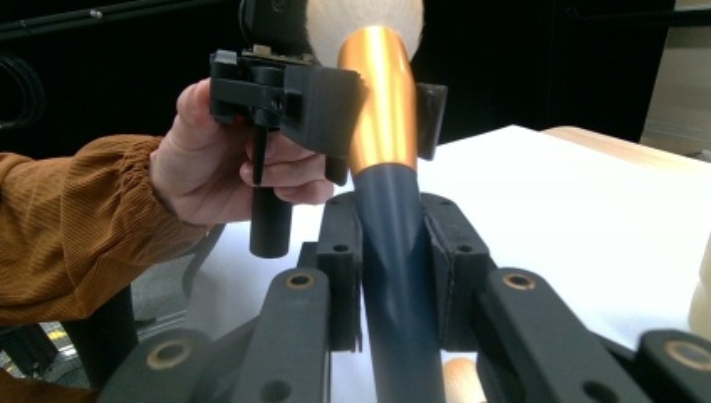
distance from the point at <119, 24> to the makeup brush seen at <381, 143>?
The makeup brush seen at <381, 143> lies at a distance from the point at <119, 24> of about 993mm.
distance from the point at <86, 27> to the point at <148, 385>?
The point at <148, 385> lies at a distance from the point at <86, 27> of about 1036mm.
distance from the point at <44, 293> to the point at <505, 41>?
The point at <505, 41> lies at a distance from the point at <44, 293> of about 1027mm.
